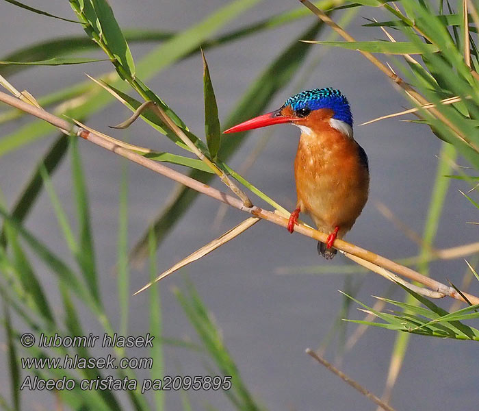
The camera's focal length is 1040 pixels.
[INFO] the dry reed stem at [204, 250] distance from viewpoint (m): 0.551
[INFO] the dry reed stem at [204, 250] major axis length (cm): 7.7
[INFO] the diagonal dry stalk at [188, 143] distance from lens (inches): 20.7
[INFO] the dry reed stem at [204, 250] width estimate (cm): 0.5
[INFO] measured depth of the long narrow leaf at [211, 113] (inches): 20.3
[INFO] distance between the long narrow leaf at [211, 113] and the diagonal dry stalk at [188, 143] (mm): 21
